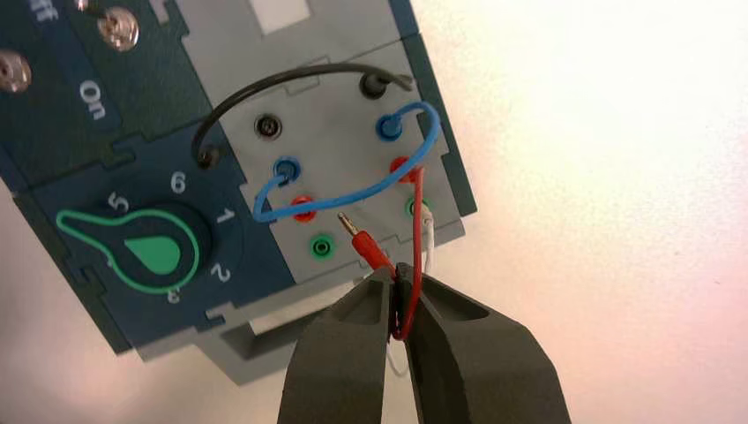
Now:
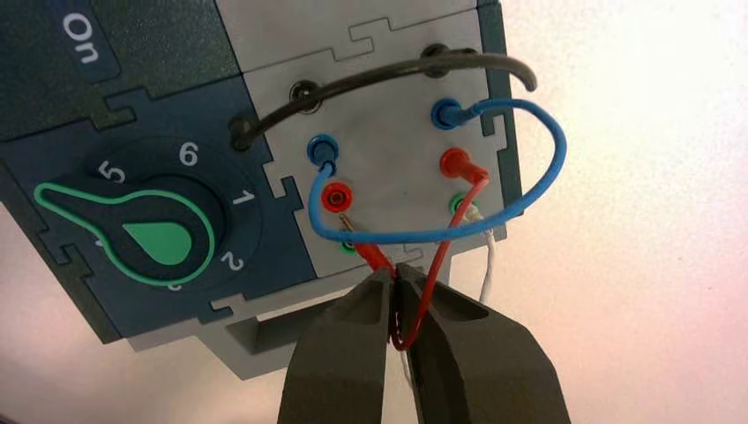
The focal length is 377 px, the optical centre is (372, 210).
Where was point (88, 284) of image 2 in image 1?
[103, 301]
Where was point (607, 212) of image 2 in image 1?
[588, 212]
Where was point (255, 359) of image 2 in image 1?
[250, 363]
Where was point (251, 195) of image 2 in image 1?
[232, 213]
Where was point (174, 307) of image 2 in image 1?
[174, 318]
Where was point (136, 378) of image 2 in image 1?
[157, 406]
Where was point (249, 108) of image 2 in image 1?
[224, 141]
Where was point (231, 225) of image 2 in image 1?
[217, 240]
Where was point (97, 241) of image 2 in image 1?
[108, 261]
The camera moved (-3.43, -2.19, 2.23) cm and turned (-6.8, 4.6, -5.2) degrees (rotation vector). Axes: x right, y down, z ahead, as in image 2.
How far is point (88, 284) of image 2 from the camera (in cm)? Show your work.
Match in image 1: (103, 301)
Lens distortion: small
With the camera's turn undone = (103, 301) rotated by (6.8, -4.6, 5.2) degrees = (54, 232)
Disparity in y = 232 − 284 = -52 px
Pixels from centre = 232 − 210 = 22 px
Depth = (focal length × move down − pixels from centre × move ahead) / disparity = (377 × (-2.19) − 22 × 2.23) / (-52) = (-825.63 − 49.06) / (-52) = -874.69 / (-52) = 16.8 cm
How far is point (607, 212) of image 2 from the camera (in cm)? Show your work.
Match in image 1: (588, 212)
Lens distortion: small
With the camera's turn undone = (588, 212) rotated by (6.8, -4.6, 5.2) degrees = (551, 186)
Disparity in x = 551 − 607 = -56 px
Pixels from centre = 551 − 372 = 179 px
Depth = (focal length × move right − pixels from centre × move ahead) / disparity = (377 × (-3.43) − 179 × 2.23) / (-56) = (-1293.11 − 399.17) / (-56) = -1692.28 / (-56) = 30.2 cm
